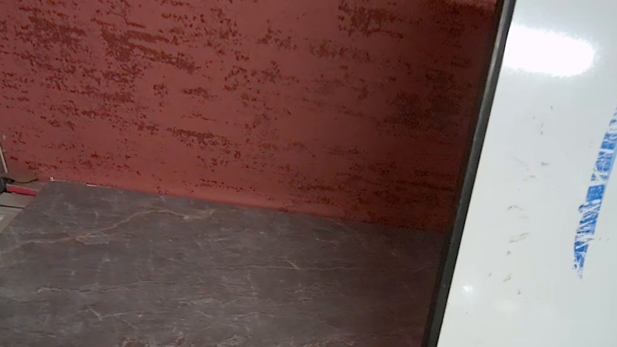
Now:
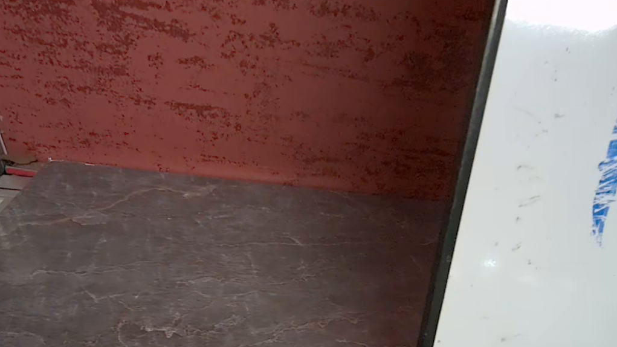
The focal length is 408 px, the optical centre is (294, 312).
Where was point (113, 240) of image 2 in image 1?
[116, 260]
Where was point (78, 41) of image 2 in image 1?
[86, 68]
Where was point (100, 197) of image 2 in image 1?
[102, 217]
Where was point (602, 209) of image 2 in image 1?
[583, 246]
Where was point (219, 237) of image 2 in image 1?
[219, 260]
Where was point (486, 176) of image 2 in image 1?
[481, 214]
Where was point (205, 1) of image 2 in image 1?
[211, 38]
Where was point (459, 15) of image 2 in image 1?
[447, 61]
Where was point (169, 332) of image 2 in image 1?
out of view
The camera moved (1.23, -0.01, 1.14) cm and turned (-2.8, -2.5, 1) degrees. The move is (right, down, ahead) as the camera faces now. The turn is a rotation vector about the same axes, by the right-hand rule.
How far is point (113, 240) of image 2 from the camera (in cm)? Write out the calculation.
In image 1: (116, 260)
Lens distortion: small
Corrected for the turn = (116, 260) rotated by (2.8, 2.5, -1) degrees = (135, 244)
Disparity in x = 135 − 113 = 22 px
Pixels from centre = 135 − 294 = -159 px
Depth = (focal length × move right − pixels from centre × move ahead) / disparity = (408 × 1.23 − (-159) × 1.14) / 22 = (501.84 − (-181.26)) / 22 = 683.1 / 22 = 31.1 cm
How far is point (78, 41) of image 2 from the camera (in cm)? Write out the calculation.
In image 1: (86, 68)
Lens distortion: small, but non-square pixels can throw off triangulation
Estimated depth ≈ 35.8 cm
